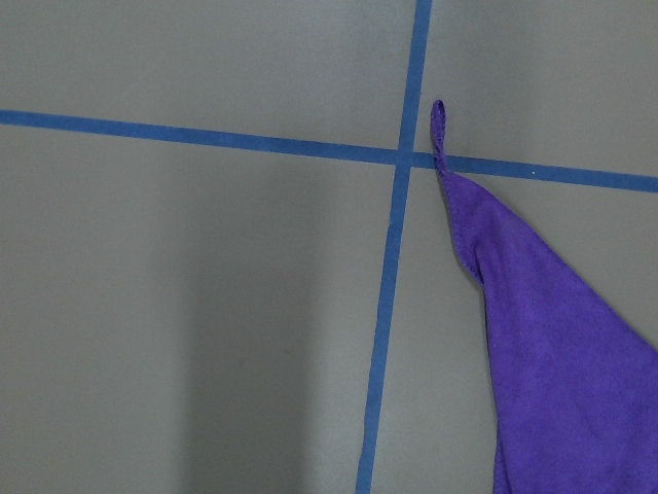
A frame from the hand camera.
Q: How far into the scene is pixel (394, 344), counting from the camera? In m, please.
A: 0.319m
Q: Pixel (138, 428) is how far from the camera? In m, please.
A: 0.332m
Q: What depth would a depth sensor at the camera report for pixel (318, 130)? In m, please.
A: 0.317m
Q: From the camera, how far is pixel (365, 457)? In m, please.
A: 0.323m
Q: How far is pixel (31, 72) from where the picture was taken? In m, please.
A: 0.329m
Q: what is distance of pixel (345, 101) to the camera
In m, please.
A: 0.316m
Q: the depth at pixel (469, 329)? In m, please.
A: 0.318m
